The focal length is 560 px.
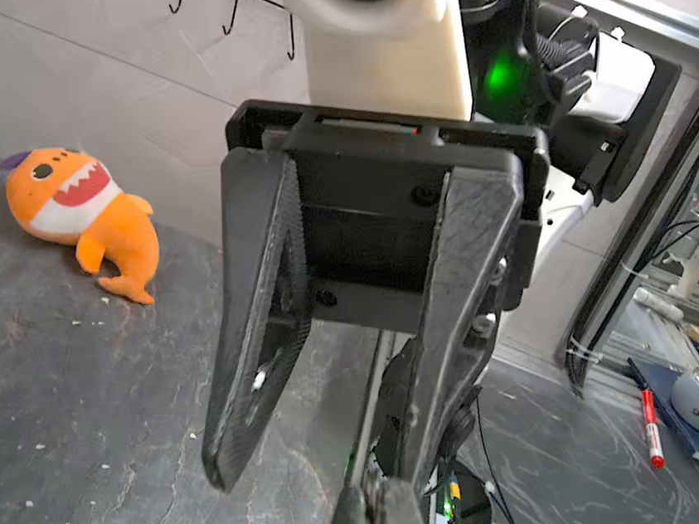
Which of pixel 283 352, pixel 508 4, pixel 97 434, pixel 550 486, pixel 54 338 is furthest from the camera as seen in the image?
pixel 550 486

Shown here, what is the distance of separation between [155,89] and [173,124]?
0.175 feet

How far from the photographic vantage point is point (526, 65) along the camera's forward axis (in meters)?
0.256

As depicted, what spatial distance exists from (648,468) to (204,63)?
2.557 ft

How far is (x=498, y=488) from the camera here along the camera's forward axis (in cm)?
62.2

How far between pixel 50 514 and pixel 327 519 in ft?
0.741

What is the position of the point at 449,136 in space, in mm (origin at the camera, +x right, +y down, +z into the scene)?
(30, -36, 164)

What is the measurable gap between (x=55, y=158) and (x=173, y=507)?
16.62 inches

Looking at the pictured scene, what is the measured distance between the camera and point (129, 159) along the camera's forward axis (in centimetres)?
86.4

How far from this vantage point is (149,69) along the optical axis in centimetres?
79.6

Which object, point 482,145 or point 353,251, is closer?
point 482,145

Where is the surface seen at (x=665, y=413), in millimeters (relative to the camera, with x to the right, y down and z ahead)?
(466, 204, 821)

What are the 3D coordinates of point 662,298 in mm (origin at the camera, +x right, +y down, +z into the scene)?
(652, 67, 1140)

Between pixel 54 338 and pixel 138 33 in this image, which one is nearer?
pixel 54 338

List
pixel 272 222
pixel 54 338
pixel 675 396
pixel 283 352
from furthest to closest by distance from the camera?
1. pixel 675 396
2. pixel 54 338
3. pixel 283 352
4. pixel 272 222

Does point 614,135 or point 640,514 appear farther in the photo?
point 640,514

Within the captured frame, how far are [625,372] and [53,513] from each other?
2.631 feet

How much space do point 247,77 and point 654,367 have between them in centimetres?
77.2

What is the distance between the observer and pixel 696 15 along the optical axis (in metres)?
0.627

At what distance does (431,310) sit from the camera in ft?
0.438

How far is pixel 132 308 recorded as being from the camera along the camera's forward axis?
26.42 inches

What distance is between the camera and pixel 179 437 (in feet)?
1.816

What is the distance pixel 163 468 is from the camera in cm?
52.2
